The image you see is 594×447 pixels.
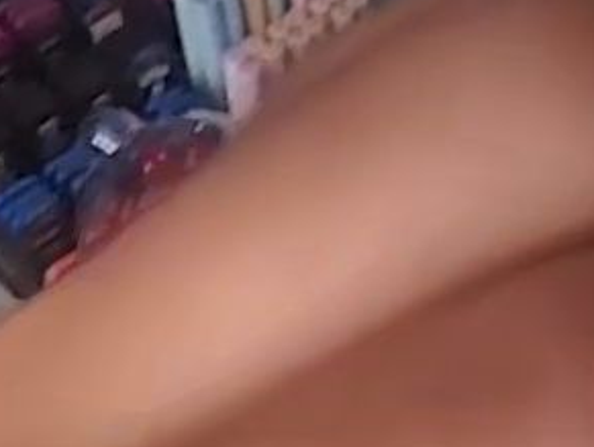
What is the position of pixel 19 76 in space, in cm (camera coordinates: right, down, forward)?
(-10.4, -5.6, 46.2)

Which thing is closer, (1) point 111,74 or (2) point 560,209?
(2) point 560,209

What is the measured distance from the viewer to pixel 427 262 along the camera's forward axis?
83 mm

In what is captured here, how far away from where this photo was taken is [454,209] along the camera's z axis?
0.270 ft

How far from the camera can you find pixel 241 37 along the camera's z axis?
48.0 centimetres

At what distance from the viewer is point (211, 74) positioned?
1.608 ft

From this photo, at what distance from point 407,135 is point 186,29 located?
16.05 inches

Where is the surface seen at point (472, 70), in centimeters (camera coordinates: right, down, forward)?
(1.2, -1.1, 8.1)

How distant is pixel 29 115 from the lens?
46.2 centimetres

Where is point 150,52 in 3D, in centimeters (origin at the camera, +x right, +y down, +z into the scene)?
(-5.9, -7.0, 49.2)

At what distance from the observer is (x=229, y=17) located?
47.7 cm

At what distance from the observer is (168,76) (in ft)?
1.613

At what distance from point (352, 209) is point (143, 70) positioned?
41.3 centimetres

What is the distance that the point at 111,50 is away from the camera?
487mm

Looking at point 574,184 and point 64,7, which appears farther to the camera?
point 64,7

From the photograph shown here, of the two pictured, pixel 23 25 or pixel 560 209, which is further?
pixel 23 25

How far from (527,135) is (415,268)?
12 millimetres

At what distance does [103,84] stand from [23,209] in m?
0.063

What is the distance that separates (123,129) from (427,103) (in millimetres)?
318

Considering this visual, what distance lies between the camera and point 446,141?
0.083 meters
